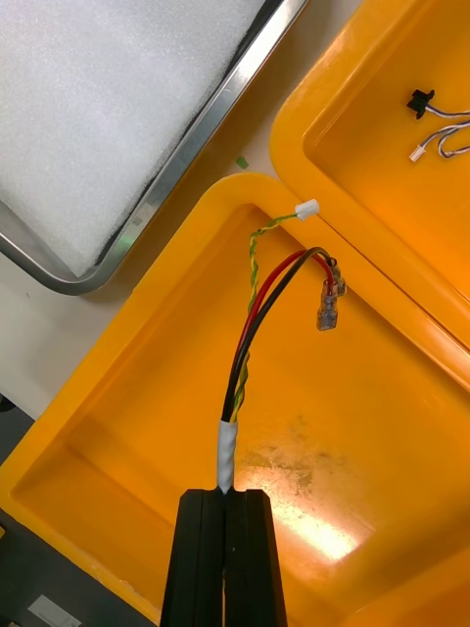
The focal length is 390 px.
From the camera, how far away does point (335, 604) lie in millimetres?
346

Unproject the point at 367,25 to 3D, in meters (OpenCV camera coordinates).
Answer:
(0.057, -0.115, 0.153)

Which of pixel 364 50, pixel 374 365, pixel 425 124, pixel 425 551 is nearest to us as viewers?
pixel 364 50

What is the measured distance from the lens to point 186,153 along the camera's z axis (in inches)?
8.47

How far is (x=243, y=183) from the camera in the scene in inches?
7.15

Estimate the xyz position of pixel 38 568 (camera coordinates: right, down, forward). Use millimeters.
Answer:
(-836, 1136, 1699)

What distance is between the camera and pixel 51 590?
1.729 metres

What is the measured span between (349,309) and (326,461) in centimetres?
12.5

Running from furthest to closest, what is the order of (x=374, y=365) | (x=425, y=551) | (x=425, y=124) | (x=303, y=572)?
(x=303, y=572) → (x=425, y=551) → (x=374, y=365) → (x=425, y=124)

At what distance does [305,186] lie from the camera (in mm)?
177

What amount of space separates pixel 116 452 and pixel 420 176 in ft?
1.011

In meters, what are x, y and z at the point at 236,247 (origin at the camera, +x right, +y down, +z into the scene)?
(0.006, -0.044, 0.258)

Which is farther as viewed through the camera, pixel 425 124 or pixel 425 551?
pixel 425 551

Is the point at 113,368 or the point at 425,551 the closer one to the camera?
the point at 113,368

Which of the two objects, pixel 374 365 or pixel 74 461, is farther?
pixel 74 461

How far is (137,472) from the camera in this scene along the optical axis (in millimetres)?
335

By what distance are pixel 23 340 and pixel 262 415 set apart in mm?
205

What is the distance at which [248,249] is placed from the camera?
0.842ft

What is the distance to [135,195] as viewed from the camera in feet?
0.828

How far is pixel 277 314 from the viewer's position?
0.877ft

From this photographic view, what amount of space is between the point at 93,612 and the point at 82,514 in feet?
6.317

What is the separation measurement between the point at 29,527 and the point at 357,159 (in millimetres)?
344

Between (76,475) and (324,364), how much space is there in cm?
22.7
